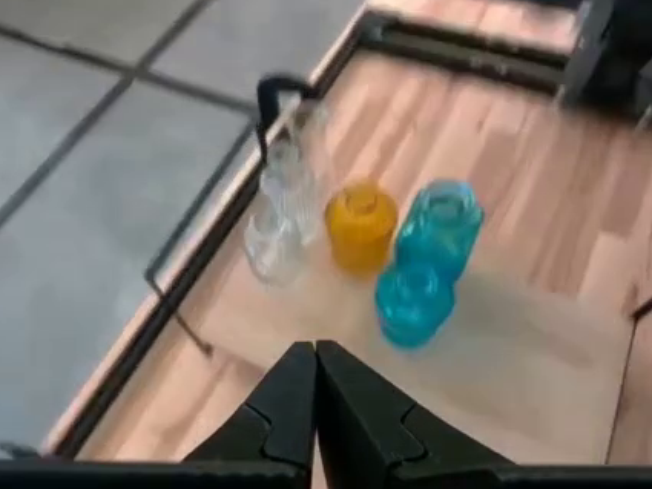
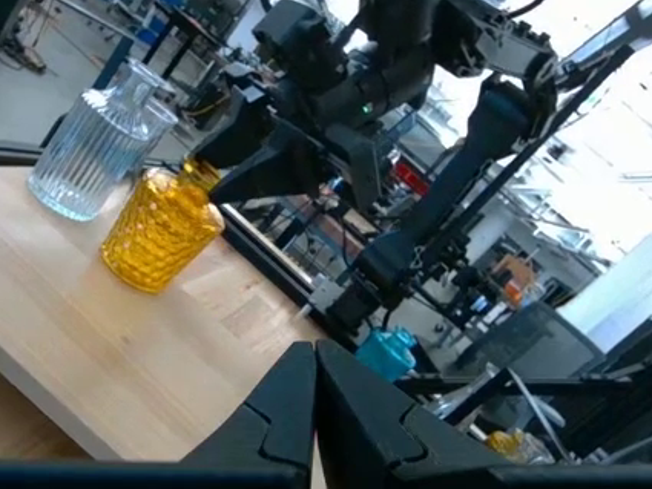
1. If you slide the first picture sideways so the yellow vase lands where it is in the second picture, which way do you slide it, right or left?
left
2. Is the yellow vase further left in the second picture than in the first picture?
yes
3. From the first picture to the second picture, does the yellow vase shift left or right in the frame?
left
